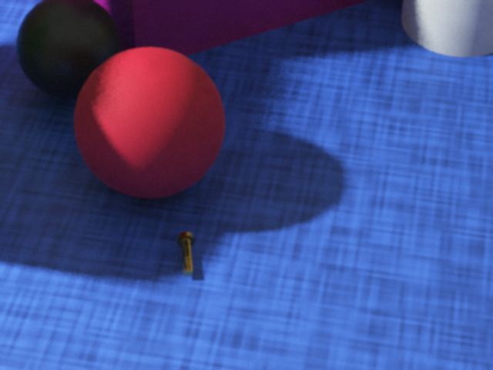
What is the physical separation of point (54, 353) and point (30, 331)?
1.6 centimetres

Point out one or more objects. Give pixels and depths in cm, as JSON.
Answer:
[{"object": "ball", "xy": [149, 122], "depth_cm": 51.8}]

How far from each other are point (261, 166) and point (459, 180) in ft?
0.30

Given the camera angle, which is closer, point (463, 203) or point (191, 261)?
point (191, 261)

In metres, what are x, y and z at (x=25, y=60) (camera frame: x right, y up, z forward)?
(-0.104, 0.059, 0.588)

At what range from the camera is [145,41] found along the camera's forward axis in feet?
2.04

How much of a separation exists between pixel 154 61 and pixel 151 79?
0.01 meters

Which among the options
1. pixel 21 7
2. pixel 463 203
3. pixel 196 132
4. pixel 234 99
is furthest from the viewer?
pixel 21 7

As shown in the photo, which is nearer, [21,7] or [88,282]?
[88,282]

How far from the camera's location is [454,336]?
0.51m

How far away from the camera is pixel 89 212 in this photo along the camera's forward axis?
55.8 cm

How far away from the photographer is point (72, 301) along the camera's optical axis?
520 mm

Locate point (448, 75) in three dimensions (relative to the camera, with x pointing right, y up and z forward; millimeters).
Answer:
(103, 55, 631)

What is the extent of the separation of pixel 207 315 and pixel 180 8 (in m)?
0.18

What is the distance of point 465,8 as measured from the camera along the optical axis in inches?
24.47

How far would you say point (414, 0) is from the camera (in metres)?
0.64

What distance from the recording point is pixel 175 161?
20.71 inches

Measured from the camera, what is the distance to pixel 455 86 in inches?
24.61
